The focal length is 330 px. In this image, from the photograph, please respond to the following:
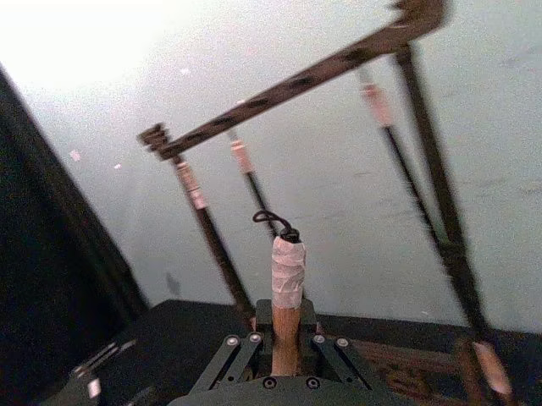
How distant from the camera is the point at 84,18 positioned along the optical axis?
1.947 feet

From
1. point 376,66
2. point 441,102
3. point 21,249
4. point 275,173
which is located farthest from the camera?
point 21,249

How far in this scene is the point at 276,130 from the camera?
0.454m

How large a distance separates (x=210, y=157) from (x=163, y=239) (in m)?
0.318

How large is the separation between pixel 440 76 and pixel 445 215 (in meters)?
0.177

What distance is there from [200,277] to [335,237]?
395 millimetres

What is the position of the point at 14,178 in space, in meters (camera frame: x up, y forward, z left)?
(0.066, 0.863, 0.664)

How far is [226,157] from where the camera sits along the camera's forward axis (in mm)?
534

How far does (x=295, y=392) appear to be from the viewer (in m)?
0.094

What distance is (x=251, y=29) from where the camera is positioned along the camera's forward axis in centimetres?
40.9

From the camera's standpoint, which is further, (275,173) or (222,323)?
(222,323)

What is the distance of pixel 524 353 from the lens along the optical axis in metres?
0.342

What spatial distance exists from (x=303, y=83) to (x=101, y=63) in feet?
1.813

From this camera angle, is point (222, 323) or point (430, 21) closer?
point (430, 21)

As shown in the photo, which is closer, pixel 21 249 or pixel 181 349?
pixel 181 349

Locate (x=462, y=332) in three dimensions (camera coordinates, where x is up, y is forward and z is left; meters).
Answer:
(-0.158, 0.403, -0.236)

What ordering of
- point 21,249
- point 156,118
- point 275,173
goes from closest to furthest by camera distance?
point 275,173, point 156,118, point 21,249

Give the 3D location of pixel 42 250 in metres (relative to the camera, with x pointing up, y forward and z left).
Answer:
(-0.126, 0.878, 0.601)

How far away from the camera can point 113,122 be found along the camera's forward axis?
2.238ft

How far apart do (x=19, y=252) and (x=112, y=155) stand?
1.243 ft

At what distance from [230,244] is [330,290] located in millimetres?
207

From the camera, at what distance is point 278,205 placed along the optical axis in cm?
51.3

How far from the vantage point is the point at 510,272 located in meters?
0.353
